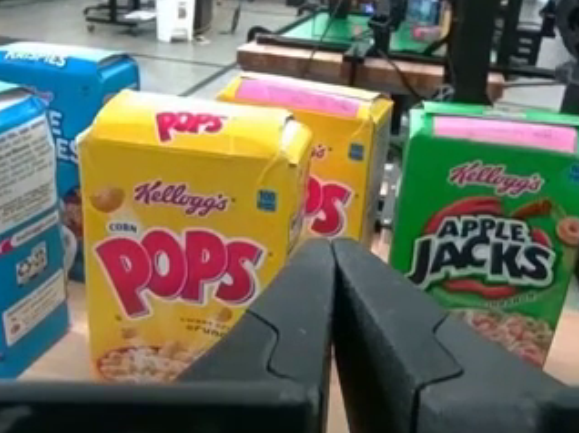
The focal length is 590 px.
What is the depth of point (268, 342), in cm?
6.6
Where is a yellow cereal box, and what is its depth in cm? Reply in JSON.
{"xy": [195, 166], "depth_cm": 19.5}
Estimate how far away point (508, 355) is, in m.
0.065
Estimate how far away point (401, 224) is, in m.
0.236
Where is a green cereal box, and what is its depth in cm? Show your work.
Location: (503, 168)
Edges: (402, 191), (577, 247)
Size in pixels = sqrt((577 - 402)^2 + (247 - 191)^2) = 184 px
Real size: about 7.2 cm
Distance = focal length * real size / size in pixels = 590 * 7.2 / 184 = 23.1 cm
